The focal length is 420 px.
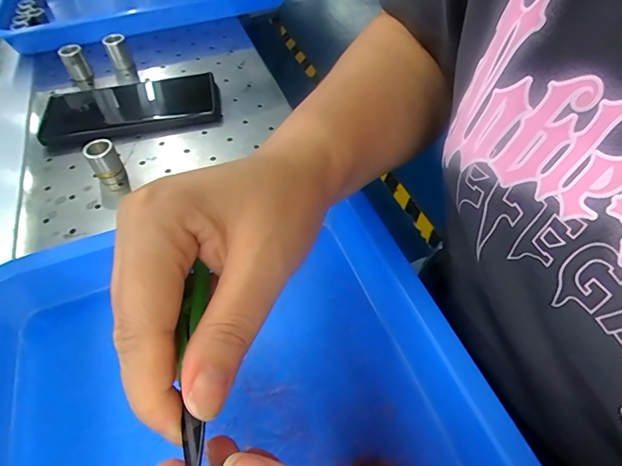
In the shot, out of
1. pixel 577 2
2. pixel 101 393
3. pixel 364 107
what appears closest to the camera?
pixel 577 2

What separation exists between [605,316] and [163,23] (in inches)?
21.62

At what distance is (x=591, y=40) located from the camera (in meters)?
0.154

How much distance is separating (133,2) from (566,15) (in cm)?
78.7

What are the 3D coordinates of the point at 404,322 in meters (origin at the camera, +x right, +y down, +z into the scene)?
(0.055, 0.053, 0.248)

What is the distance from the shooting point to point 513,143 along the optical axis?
7.18 inches

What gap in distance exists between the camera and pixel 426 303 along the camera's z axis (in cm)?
25.5

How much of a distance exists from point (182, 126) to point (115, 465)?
0.283 metres

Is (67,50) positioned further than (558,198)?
Yes

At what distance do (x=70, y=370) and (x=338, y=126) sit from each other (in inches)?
8.81

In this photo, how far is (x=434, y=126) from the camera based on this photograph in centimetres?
29.1

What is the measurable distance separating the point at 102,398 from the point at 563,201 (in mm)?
281

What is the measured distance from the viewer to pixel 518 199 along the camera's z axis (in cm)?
18.9

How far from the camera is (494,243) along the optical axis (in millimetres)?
207

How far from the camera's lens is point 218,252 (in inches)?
5.85

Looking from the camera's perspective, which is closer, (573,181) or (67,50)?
(573,181)

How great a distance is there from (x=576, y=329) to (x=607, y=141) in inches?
2.99

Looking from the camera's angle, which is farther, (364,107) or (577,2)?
(364,107)

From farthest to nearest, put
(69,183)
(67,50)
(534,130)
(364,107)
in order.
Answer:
(67,50), (69,183), (364,107), (534,130)

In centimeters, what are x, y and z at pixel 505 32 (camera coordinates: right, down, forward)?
(8.1, -8.4, 17.8)

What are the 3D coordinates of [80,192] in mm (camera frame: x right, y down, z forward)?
(-193, -33, 354)

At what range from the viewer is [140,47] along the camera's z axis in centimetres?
51.0

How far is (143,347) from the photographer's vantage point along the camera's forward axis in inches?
5.11
